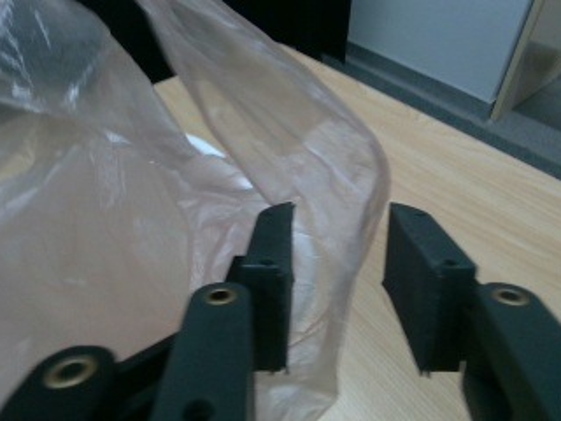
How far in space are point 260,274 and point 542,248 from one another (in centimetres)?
33.2

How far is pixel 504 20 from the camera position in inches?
49.10

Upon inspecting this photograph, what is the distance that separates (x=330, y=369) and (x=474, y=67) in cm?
151.3

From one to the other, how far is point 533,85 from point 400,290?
6.126 ft

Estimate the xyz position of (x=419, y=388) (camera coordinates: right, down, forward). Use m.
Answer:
(0.091, 0.116, 0.241)

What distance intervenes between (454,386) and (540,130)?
1537mm

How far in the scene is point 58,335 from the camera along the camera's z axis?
298 millimetres

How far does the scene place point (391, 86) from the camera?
1.646 metres

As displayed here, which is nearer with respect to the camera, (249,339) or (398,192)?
(249,339)

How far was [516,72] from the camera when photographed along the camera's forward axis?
1334mm

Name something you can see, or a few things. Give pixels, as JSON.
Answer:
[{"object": "bag", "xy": [69, 202]}]

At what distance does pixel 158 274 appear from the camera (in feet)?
1.064

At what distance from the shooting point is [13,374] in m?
0.282

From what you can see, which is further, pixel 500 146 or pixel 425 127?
pixel 500 146

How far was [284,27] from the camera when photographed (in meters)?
1.420

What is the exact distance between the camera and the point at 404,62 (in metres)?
1.637

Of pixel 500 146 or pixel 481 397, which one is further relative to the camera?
pixel 500 146

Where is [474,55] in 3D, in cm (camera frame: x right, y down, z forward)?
(73.6, -58.9, 138.9)
